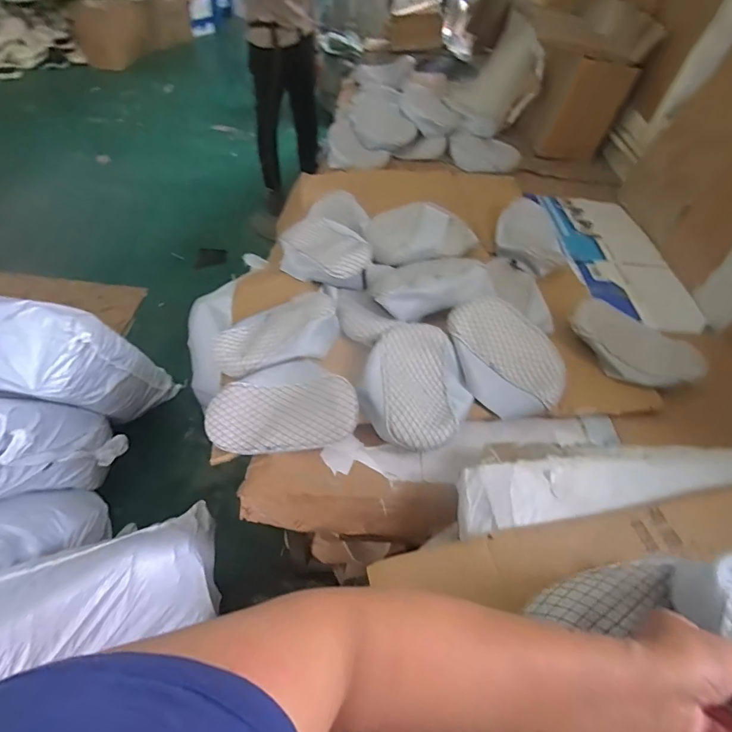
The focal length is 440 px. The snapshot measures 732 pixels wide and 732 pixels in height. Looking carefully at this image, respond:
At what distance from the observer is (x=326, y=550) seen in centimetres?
118.6

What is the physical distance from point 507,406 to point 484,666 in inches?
27.44

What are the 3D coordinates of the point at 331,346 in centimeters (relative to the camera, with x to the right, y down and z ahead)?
(-7.9, -4.5, 100.9)

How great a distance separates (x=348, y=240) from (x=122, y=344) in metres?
0.858

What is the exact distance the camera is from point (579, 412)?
0.966m

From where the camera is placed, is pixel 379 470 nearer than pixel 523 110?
Yes

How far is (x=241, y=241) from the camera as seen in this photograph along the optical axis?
237.4cm

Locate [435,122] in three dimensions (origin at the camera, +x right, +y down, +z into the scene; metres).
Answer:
(0.281, -0.976, 1.752)

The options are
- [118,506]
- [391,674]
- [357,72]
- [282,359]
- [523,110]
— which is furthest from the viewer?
[357,72]

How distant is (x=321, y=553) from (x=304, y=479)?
1.543 ft

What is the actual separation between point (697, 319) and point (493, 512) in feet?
3.076

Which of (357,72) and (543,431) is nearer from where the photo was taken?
(543,431)

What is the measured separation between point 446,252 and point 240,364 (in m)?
0.635

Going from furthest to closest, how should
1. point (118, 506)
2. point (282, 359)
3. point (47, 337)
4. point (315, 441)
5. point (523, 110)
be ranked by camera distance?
point (523, 110) > point (118, 506) > point (47, 337) > point (282, 359) > point (315, 441)

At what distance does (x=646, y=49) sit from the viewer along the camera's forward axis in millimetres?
1513

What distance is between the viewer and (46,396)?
116.0cm

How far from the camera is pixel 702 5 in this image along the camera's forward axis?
52.95 inches

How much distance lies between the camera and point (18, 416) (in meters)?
1.117

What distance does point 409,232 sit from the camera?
1212mm

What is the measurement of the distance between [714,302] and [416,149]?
45.52 inches

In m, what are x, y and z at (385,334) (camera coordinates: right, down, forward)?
(0.045, -0.070, 0.974)

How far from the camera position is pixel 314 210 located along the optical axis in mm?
1338

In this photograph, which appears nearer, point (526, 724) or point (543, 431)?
point (526, 724)
